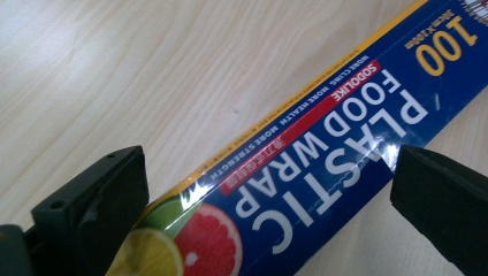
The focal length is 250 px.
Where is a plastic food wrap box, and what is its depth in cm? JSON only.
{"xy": [257, 209], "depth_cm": 9.1}
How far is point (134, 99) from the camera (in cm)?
16.1
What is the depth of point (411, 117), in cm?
11.1
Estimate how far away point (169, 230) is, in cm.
8.4
